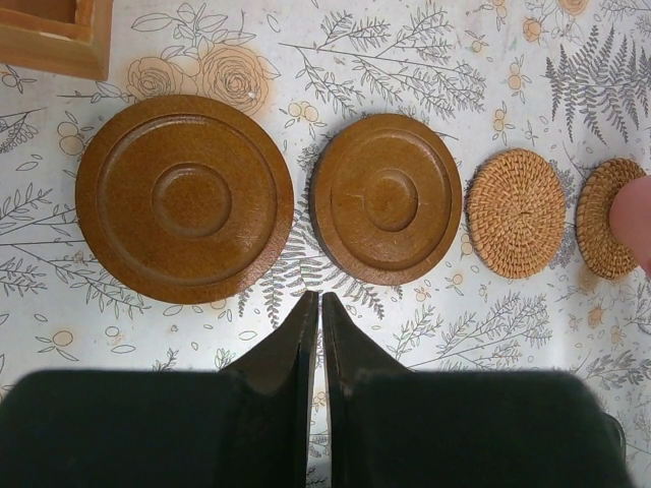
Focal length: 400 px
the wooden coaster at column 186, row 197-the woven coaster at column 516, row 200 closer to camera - the wooden coaster
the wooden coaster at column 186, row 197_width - 107 mm
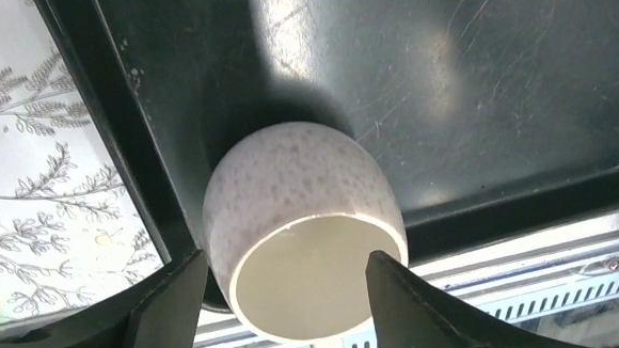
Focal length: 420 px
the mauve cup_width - 87 mm
